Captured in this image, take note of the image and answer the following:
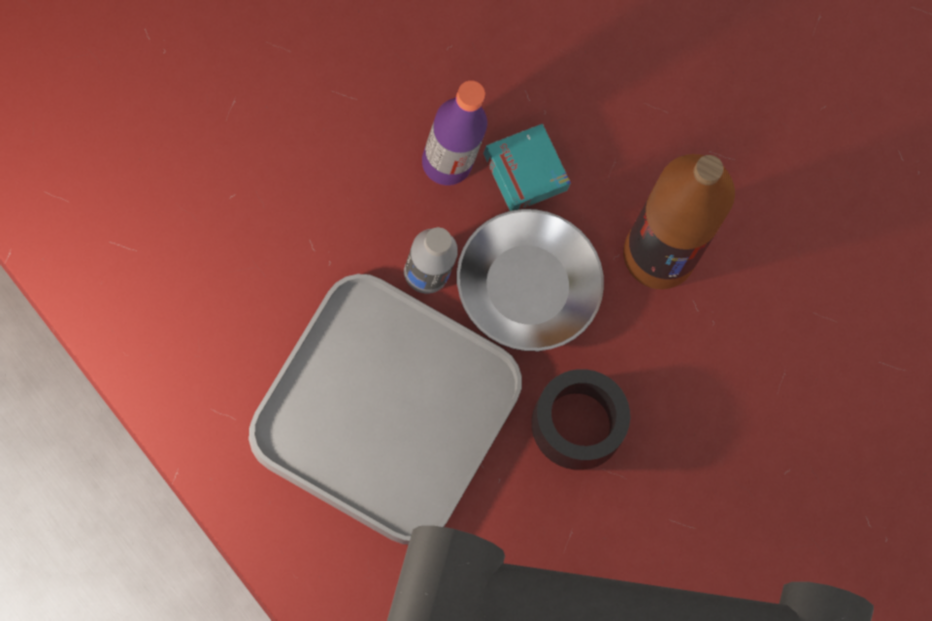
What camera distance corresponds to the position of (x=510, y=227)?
4.037m

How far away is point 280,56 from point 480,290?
1.220ft

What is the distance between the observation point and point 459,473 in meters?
3.955

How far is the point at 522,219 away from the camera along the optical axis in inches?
158.95

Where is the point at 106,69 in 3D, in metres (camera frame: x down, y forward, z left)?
(-0.285, 4.048, 0.425)

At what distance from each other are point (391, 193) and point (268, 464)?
0.368 m

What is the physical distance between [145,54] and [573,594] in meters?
0.909

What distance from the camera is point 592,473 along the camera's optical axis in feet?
13.051

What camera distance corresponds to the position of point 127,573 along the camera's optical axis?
4579 mm

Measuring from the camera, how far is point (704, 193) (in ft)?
12.455

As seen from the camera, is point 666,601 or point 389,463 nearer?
point 666,601

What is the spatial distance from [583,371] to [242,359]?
396 millimetres

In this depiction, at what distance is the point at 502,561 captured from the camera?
359.5cm

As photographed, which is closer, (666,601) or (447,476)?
(666,601)

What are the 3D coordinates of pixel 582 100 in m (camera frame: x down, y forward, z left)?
(-0.252, 4.112, -0.140)

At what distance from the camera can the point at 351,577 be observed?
390.7 cm
